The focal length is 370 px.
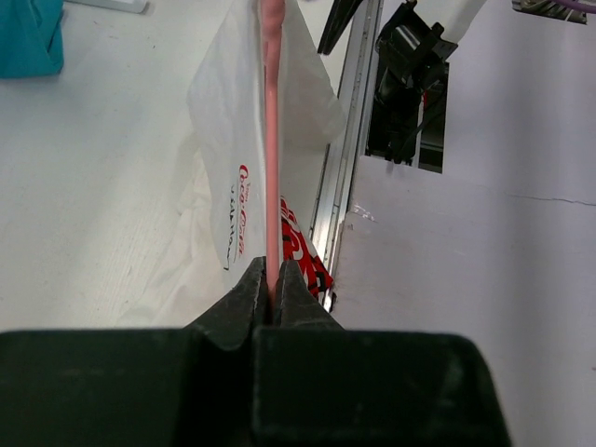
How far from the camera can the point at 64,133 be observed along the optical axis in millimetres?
515

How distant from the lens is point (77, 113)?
1.731ft

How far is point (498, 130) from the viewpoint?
55.7 centimetres

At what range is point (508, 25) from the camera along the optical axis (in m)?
0.626

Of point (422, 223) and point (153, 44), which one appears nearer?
point (422, 223)

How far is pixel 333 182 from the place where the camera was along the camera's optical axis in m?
0.510

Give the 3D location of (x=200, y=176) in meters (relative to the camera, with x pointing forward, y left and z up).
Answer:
(0.503, 0.124, 0.069)

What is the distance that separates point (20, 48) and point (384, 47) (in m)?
0.478

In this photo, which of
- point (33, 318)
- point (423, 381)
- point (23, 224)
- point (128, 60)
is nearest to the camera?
point (423, 381)

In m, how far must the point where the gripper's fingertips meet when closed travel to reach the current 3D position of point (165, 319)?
0.336

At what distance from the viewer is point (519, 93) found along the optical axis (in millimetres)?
581

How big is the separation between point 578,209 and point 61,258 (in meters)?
0.708

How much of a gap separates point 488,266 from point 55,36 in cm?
72.4

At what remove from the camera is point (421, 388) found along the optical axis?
0.031 meters

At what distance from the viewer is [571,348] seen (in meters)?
0.453

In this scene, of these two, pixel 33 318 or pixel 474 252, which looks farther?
pixel 474 252

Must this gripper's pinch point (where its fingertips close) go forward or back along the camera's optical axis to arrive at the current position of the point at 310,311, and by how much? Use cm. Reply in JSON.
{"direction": "back", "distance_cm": 5.8}

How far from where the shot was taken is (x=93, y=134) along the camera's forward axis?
0.517 metres

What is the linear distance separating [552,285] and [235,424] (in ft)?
1.806

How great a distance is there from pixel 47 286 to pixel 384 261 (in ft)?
1.387

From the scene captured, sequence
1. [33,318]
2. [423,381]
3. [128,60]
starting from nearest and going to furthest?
[423,381] < [33,318] < [128,60]

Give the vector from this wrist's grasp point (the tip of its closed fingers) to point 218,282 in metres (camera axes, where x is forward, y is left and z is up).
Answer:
(0.306, 0.085, -0.053)

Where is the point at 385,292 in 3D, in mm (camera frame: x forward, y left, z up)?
(461, -119, -83)

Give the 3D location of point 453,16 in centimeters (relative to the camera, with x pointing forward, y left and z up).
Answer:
(39.1, -17.5, 22.8)

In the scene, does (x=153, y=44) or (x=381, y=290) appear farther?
(x=153, y=44)

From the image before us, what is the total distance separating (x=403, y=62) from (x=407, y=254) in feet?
0.780

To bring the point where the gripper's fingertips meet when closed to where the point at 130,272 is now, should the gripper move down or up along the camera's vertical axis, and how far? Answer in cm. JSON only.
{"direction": "down", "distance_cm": 4.0}
